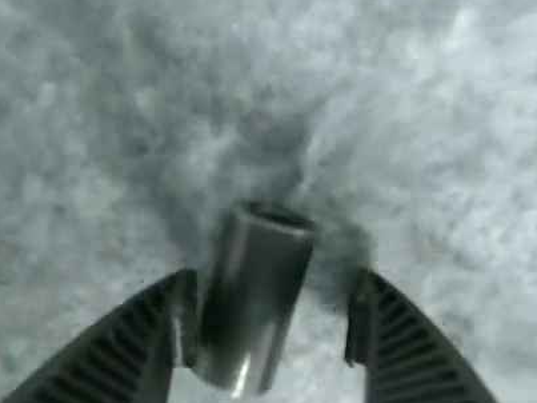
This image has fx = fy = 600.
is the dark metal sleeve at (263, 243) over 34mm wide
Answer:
No
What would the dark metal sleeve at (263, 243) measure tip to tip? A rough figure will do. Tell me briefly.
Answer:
Taking its longest dimension, the dark metal sleeve at (263, 243) measures about 4cm.
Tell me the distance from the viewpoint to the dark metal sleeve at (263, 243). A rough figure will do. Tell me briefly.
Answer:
The dark metal sleeve at (263, 243) appears at a camera distance of 12cm.
